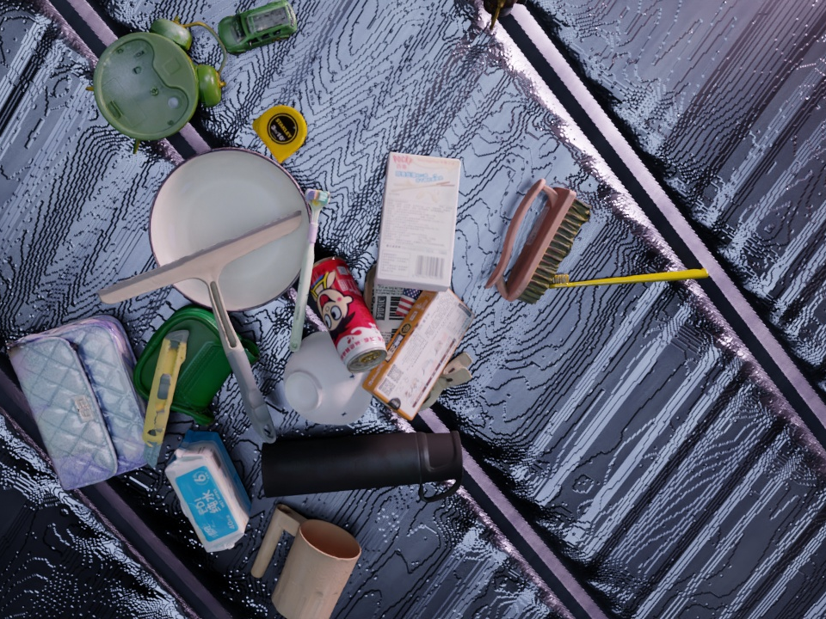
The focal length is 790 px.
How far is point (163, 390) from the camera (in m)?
0.915
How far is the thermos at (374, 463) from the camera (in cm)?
97.3
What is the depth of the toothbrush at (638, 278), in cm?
95.4
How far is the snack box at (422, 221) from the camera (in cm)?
91.0
